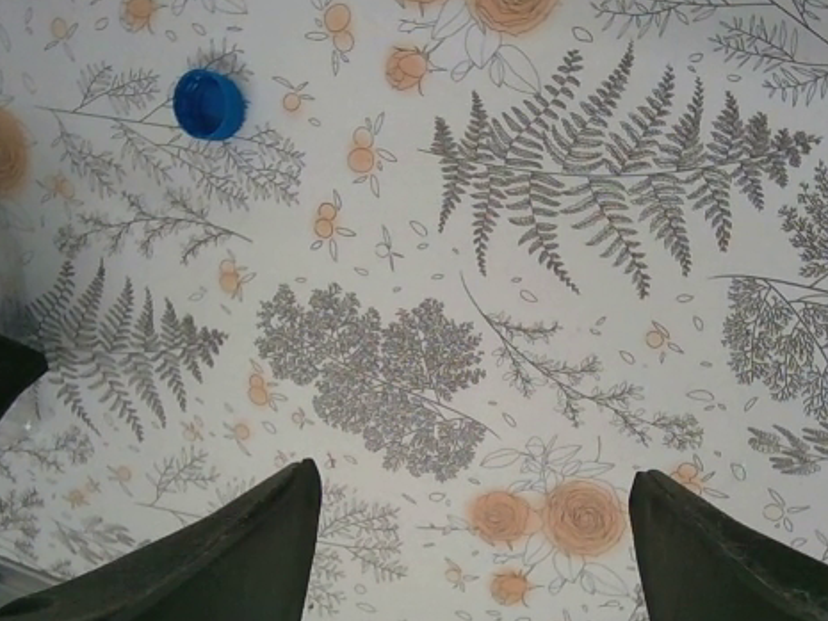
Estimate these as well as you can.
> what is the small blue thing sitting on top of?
the blue cap is on a cloth or sheet printed with leaves and flowers.
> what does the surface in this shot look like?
it's a pale surface with a print of grey ferns and sprigs and orange flowers.
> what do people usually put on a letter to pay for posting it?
a postage stamp
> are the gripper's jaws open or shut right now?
the gripper is open, with a wide gap between its two dark fingers.
> fingertips—the loose blue cap at pixel (209, 104) distance? Roughly is fine. Reply in plain English.
My estimate: 0.27m.
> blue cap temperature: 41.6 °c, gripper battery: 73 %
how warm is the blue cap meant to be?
41.6 °c
